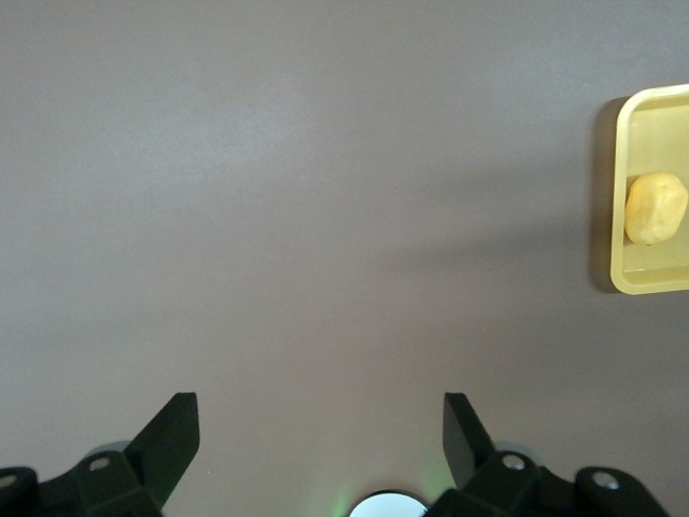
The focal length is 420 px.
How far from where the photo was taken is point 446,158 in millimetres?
543

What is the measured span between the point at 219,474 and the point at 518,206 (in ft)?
2.01

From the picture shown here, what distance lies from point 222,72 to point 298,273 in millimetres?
276

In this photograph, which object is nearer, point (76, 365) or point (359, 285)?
point (359, 285)

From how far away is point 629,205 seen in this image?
53.9cm

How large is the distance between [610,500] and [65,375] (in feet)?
2.42

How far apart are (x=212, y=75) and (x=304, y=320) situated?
0.34 m

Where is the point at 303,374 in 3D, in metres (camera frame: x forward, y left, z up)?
(0.619, 0.066, -0.165)

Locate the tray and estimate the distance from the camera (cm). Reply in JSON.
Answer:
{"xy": [646, 283], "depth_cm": 55.9}

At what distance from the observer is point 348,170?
0.55 m

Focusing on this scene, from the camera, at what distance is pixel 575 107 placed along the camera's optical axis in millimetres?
523

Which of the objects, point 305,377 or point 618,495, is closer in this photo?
point 618,495

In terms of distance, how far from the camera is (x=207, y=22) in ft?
1.67

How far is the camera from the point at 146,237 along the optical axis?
57.5 cm

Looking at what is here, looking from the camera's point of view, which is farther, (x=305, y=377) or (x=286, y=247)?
(x=305, y=377)

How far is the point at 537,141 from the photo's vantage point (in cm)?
53.5

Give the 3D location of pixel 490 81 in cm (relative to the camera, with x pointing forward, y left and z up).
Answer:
(52.0, -17.9, 22.8)

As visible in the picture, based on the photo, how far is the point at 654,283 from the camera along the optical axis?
0.56 metres
